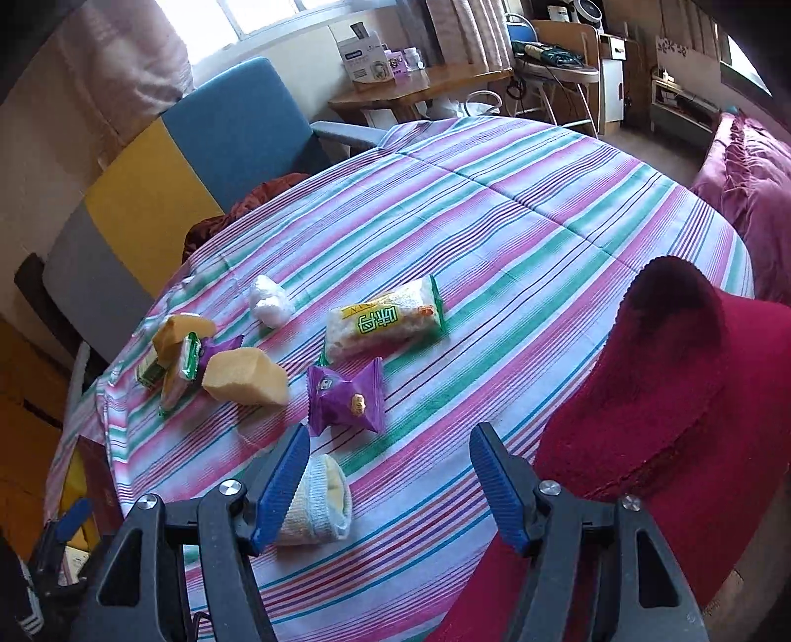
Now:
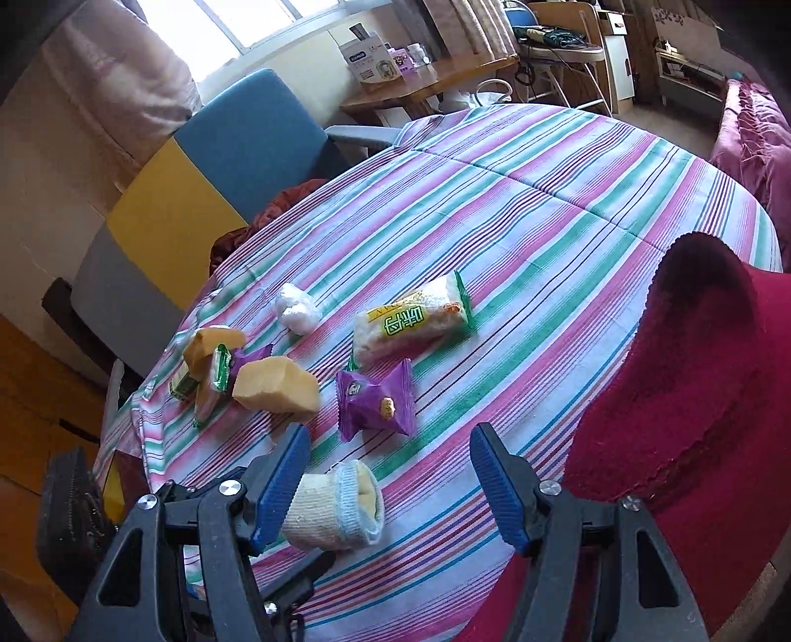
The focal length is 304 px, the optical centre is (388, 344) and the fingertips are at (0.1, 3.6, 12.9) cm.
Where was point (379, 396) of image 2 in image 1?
[349, 393]
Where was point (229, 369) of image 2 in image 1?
[198, 358]
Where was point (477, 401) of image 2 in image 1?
[446, 402]
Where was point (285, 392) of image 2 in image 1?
[255, 384]
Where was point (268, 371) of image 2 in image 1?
[239, 362]
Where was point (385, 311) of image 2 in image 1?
[360, 309]
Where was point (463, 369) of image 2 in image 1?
[434, 370]
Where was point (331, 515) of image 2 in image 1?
[300, 508]
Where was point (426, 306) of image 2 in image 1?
[401, 307]
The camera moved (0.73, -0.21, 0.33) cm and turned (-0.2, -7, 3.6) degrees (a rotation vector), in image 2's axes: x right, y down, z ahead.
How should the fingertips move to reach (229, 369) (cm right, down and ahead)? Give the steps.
In image 1: (198, 358)
Lens distortion: too large to triangulate
Depth by eye ≈ 29.3 cm
Right of the camera ≈ -17.1 cm
Down from the camera ≈ 2.7 cm
From the fingertips = (right, down, depth) - fingertips = (-17.1, 2.7, 29.3) - (0.1, 3.6, 12.9) = (-17.2, -0.9, 16.4) cm
Between the fingers? no
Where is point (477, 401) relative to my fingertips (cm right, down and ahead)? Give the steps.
In image 1: (446, 402)
Lens distortion: too large to triangulate
Depth by eye ≈ 19.5 cm
Right of the camera ≈ 6.0 cm
Down from the camera ≈ 3.8 cm
From the fingertips = (right, down, depth) - fingertips = (6.0, 3.8, 19.5) - (0.1, 3.6, 12.9) = (5.9, 0.2, 6.6) cm
Between the fingers? no
